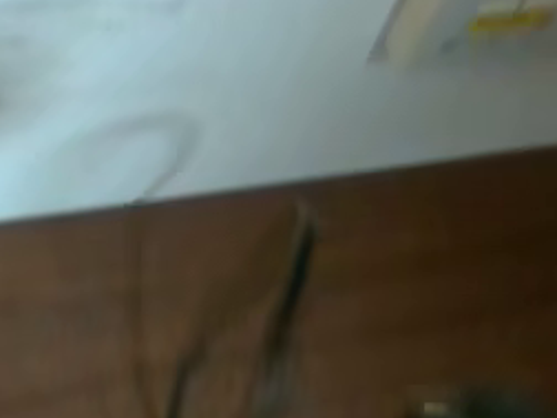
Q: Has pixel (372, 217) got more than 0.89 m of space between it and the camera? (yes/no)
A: no
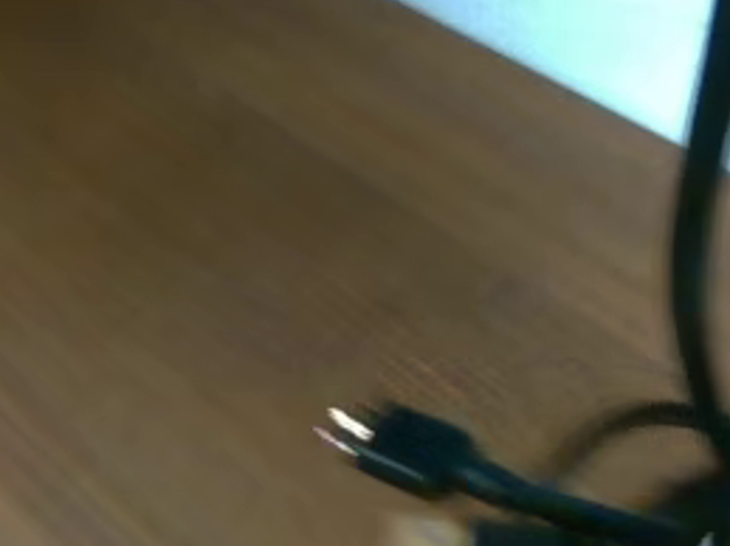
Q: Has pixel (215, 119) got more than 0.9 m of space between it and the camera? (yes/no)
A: no
